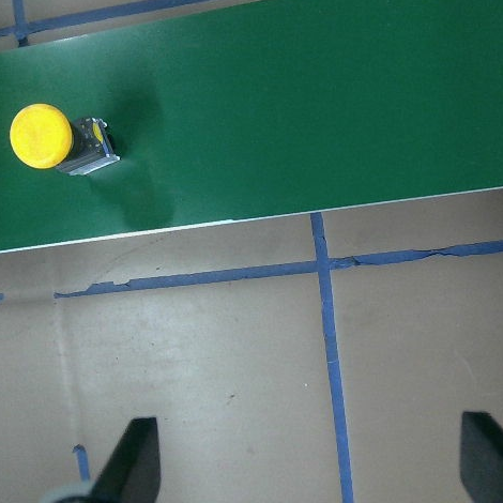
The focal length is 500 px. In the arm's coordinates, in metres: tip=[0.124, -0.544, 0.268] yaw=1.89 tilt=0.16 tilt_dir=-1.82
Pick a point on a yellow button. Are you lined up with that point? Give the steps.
Yellow button: at (40, 128)
Spot straight below the gripper: (328, 305)
Gap right in the image ~ -0.166 m
Gap up in the image ~ 0.128 m
Image right, in the arm's axes = (cos(yaw), sin(yaw)) = (cos(1.89), sin(1.89)) = (-0.314, 0.949)
Image up, in the arm's axes = (-sin(yaw), cos(yaw)) = (-0.949, -0.314)
Move = gap right * image right + gap up * image up = -0.166 * (-0.314, 0.949) + 0.128 * (-0.949, -0.314) = (-0.069, -0.198) m
Target = tip + move = (0.124, -0.544) + (-0.069, -0.198) = (0.055, -0.742) m
Length of the move = sqrt((-0.069)**2 + (-0.198)**2) = 0.210 m
Lined up (within 0.02 m)? 0.210 >= 0.02, so no
